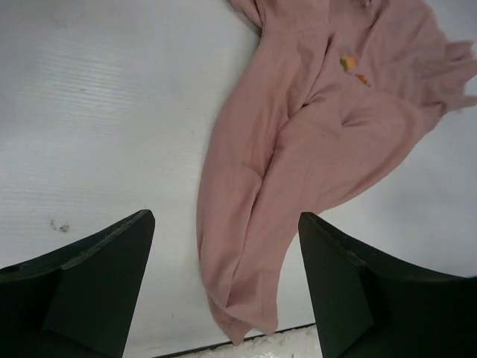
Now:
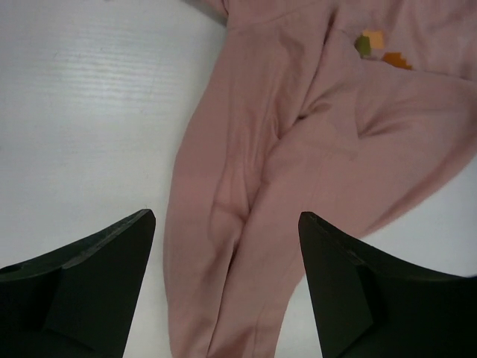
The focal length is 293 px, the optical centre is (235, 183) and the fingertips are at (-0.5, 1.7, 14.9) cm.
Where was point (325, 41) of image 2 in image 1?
[325, 53]
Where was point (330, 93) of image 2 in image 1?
[325, 90]
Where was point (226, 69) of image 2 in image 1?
[258, 62]
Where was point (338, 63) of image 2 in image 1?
[331, 71]
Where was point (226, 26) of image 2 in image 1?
[262, 32]
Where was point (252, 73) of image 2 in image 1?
[275, 68]
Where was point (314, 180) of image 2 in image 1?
[312, 152]
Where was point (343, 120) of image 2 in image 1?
[332, 111]
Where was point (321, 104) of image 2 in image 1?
[319, 97]
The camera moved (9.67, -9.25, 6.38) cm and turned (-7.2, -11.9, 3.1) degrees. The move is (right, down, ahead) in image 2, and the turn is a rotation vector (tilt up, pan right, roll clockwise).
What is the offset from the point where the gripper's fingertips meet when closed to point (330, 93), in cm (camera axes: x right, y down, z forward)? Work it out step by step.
In image 1: (325, 90)
Lens distortion: small
With the camera's turn undone = (325, 90) rotated by (7.2, 11.9, -3.1) degrees = (397, 29)
Disparity in x = 397 - 330 = 67 px
Pixels from centre = 397 - 235 = 162 px
Depth = (focal length * move right - pixels from centre * move ahead) / disparity = (293 * 9.67 - 162 * 6.38) / 67 = (2833.31 - 1033.56) / 67 = 1799.75 / 67 = 26.9 cm
Right of the camera = (x - centre x) * depth / focal length = (330 - 235) * 26.9 / 293 = 8.7 cm
Down from the camera = (y - centre y) * depth / focal length = (93 - 183) * 26.9 / 293 = -8.3 cm
From the fingertips = (right, down, depth) - fingertips = (8.7, -8.3, 26.9) - (-0.5, 1.7, 14.9) = (9.2, -10.0, 12.0) cm
Between the fingers? no
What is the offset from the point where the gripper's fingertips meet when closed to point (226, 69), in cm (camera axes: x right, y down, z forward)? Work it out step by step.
In image 1: (258, 62)
Lens distortion: small
With the camera's turn undone = (258, 62) rotated by (7.2, 11.9, -3.1) degrees = (316, 7)
Disparity in x = 316 - 226 = 90 px
Pixels from centre = 316 - 235 = 81 px
Depth = (focal length * move right - pixels from centre * move ahead) / disparity = (293 * 9.67 - 81 * 6.38) / 90 = (2833.31 - 516.78) / 90 = 2316.53 / 90 = 25.7 cm
Right of the camera = (x - centre x) * depth / focal length = (226 - 235) * 25.7 / 293 = -0.8 cm
Down from the camera = (y - centre y) * depth / focal length = (69 - 183) * 25.7 / 293 = -10.0 cm
From the fingertips = (right, down, depth) - fingertips = (-0.8, -10.0, 25.7) - (-0.5, 1.7, 14.9) = (-0.3, -11.7, 10.8) cm
Between the fingers? no
